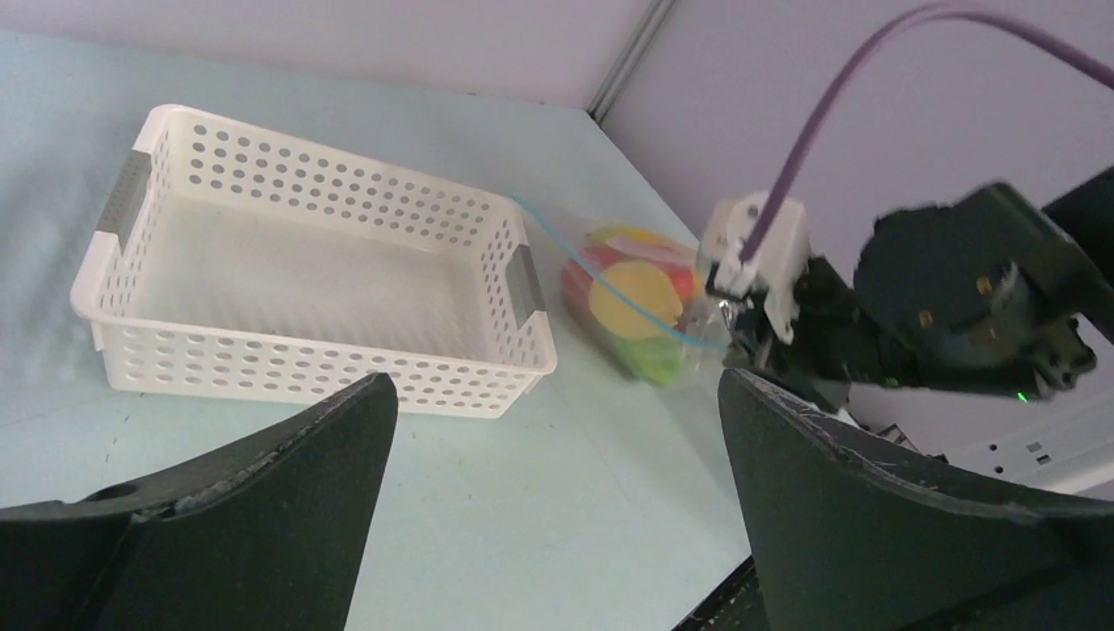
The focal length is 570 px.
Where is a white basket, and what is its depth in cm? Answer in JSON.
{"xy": [296, 268], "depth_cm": 47.6}
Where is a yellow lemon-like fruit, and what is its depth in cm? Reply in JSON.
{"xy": [636, 276], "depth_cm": 53.6}
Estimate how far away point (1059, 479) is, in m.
0.42
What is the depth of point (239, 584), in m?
0.08
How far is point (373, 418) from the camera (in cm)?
13.3
